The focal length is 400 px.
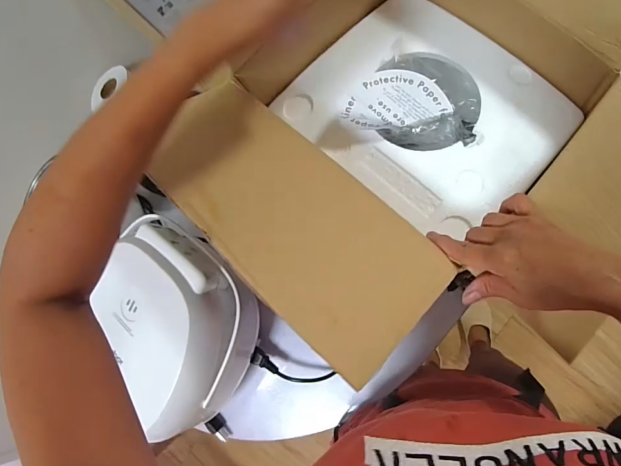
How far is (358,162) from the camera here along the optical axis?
1.440 ft

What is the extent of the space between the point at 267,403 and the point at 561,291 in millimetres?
481

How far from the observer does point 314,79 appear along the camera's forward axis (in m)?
0.471

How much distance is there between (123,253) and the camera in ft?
1.439

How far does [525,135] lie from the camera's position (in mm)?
394

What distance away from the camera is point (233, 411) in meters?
0.583

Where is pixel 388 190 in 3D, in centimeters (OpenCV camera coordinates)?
(8.4, -4.7, 42.6)

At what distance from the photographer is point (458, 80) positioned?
1.602ft

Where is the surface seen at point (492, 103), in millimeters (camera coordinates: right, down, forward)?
(204, -158, 411)

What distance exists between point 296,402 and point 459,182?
397 millimetres

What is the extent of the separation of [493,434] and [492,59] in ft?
1.352

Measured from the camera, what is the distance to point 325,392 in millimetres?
558

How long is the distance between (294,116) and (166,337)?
29.5cm

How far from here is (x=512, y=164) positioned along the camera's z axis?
0.394 meters

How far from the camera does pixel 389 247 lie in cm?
30.7

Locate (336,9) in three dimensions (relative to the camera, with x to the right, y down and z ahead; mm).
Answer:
(18, -278, 437)
